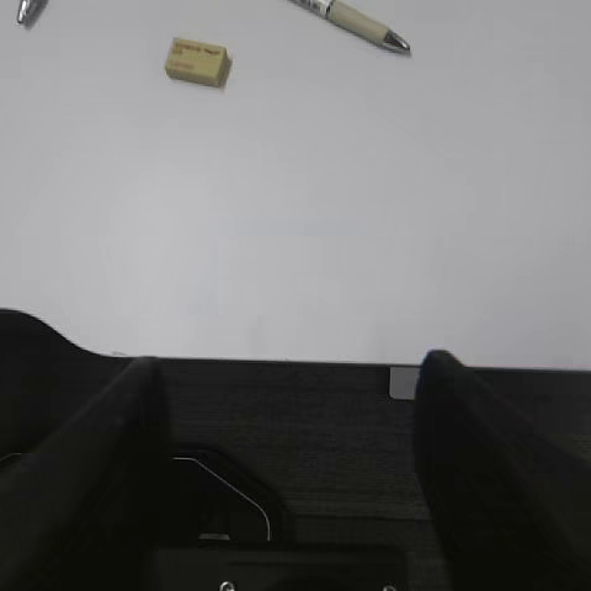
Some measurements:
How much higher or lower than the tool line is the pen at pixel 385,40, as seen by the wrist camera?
up: 0.050 m

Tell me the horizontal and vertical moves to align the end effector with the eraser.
left: 0.051 m; up: 0.039 m

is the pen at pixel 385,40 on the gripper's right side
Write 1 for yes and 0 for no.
1

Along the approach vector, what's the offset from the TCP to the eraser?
around 0.270 m

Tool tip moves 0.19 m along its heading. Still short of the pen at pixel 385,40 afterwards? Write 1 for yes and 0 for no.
1

